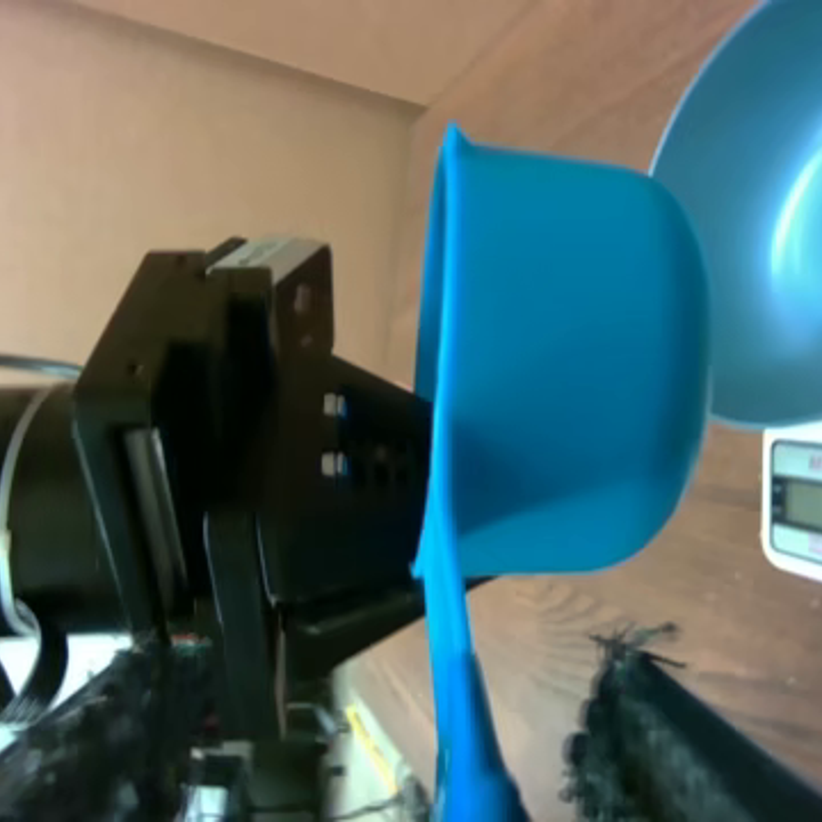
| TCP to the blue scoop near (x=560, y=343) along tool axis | 3.3 cm |
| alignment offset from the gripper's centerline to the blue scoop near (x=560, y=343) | 2.4 cm right / 3.4 cm up |
